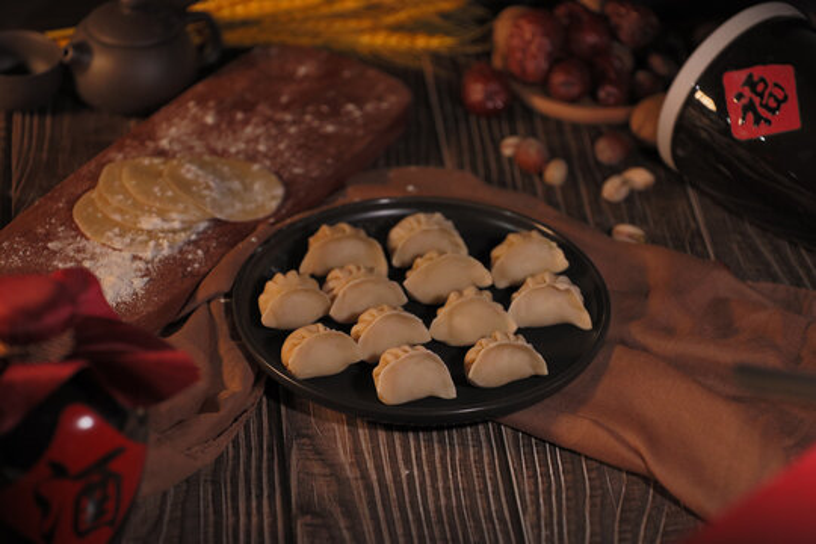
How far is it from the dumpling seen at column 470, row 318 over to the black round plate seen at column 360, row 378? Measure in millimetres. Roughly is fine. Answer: 97
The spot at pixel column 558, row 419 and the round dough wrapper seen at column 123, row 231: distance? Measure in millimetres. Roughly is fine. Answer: 390
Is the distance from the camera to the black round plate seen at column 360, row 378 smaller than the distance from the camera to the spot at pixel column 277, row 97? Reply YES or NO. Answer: YES.
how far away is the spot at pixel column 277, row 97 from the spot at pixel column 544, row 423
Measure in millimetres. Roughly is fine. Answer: 464
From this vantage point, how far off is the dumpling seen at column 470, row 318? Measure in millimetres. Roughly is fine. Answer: 1106
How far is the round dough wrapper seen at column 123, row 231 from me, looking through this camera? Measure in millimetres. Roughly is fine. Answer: 1196
